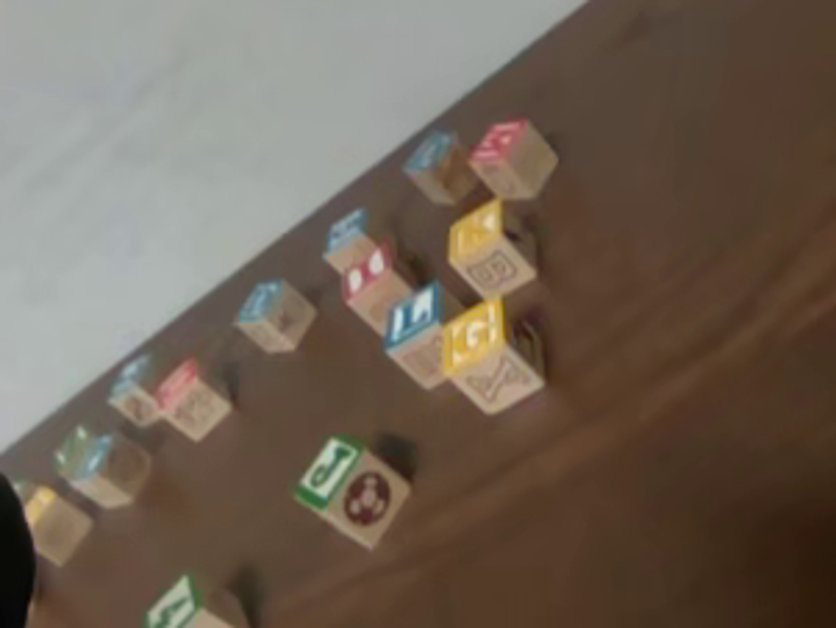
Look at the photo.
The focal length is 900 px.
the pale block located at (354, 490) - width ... 4.0 cm
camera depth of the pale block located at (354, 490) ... 35.7 cm
